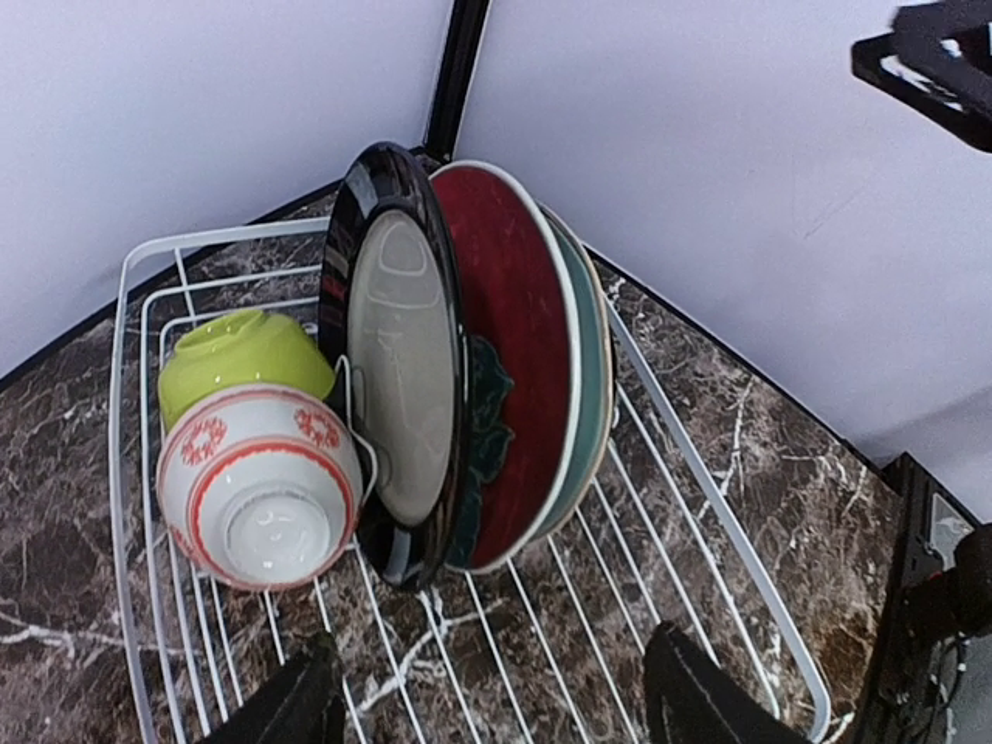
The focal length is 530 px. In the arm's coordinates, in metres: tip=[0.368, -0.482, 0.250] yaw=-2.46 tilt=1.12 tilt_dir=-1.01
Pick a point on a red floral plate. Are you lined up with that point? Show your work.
Red floral plate: pixel (518, 295)
Spot straight below the gripper: (404, 711)
Gap right in the picture: about 0.026 m
Gap up in the picture: about 0.164 m
Picture right, in the arm's axes = (cos(yaw), sin(yaw)) = (cos(-2.46), sin(-2.46)) = (-0.777, -0.630)
Picture up, in the arm's axes = (-sin(yaw), cos(yaw)) = (0.630, -0.777)
Move = gap right * picture right + gap up * picture up = 0.026 * (-0.777, -0.630) + 0.164 * (0.630, -0.777) = (0.083, -0.144) m
Goal = tip + move = (0.368, -0.482) + (0.083, -0.144) = (0.451, -0.626) m
Distance to move = sqrt(0.083^2 + (-0.144)^2) = 0.166 m
Lined up (within 0.02 m)? 0.166 >= 0.02, so no
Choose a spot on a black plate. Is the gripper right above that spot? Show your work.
Black plate: pixel (391, 295)
Spot straight below the gripper: (404, 711)
Gap right in the picture: about -0.031 m
Gap up in the picture: about 0.185 m
Picture right, in the arm's axes = (cos(yaw), sin(yaw)) = (cos(-2.46), sin(-2.46)) = (-0.777, -0.630)
Picture up, in the arm's axes = (-sin(yaw), cos(yaw)) = (0.630, -0.777)
Move = gap right * picture right + gap up * picture up = -0.031 * (-0.777, -0.630) + 0.185 * (0.630, -0.777) = (0.141, -0.124) m
Goal = tip + move = (0.368, -0.482) + (0.141, -0.124) = (0.509, -0.606) m
Distance to move = sqrt(0.141^2 + (-0.124)^2) = 0.188 m
Lined up (within 0.02 m)? 0.188 >= 0.02, so no
